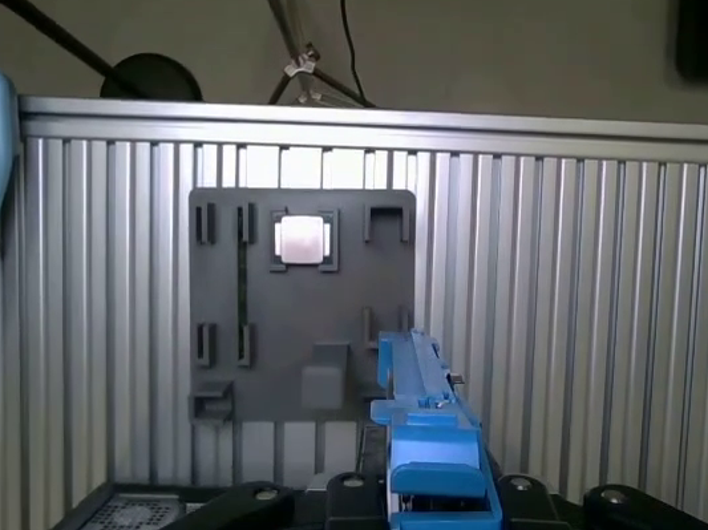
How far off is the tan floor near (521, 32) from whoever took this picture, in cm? ~132.8 cm
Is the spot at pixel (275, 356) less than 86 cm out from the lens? yes
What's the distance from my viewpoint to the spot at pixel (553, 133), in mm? ~505 mm
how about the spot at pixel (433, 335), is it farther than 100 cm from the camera no
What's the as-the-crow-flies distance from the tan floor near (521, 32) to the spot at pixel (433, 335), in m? ~1.114 m
